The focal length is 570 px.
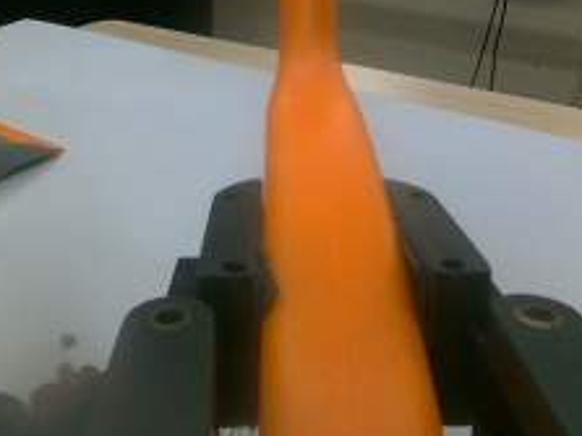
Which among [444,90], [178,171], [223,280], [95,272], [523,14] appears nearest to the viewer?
[223,280]

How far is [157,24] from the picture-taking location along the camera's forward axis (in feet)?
4.157

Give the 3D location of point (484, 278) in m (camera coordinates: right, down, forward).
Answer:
(0.026, 0.008, 0.077)

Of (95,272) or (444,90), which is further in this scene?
(444,90)

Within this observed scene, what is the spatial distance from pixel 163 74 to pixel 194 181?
0.162 metres

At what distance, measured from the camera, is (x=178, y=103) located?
37.0 centimetres

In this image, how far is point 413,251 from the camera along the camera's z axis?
85mm

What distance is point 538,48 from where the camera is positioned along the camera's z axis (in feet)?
4.274

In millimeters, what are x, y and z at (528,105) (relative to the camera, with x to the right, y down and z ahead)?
(172, -82, 416)

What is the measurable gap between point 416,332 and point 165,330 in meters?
0.034

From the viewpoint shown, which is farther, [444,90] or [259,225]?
[444,90]

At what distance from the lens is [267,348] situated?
3.07 inches

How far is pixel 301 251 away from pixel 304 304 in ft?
0.033

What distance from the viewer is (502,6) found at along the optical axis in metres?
1.286

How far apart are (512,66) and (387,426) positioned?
1.428 meters

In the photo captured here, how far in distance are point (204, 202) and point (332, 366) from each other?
0.205 meters

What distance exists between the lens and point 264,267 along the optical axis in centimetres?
8.6

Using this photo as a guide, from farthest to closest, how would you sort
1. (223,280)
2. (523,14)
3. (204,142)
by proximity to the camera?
(523,14) → (204,142) → (223,280)

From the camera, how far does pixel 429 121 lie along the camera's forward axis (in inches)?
13.58

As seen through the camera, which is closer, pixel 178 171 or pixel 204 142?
pixel 178 171

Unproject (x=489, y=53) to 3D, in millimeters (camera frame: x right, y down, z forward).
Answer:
(469, -391, 1345)

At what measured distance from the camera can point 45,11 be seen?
104.0 centimetres

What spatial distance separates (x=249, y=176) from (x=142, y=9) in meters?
1.069
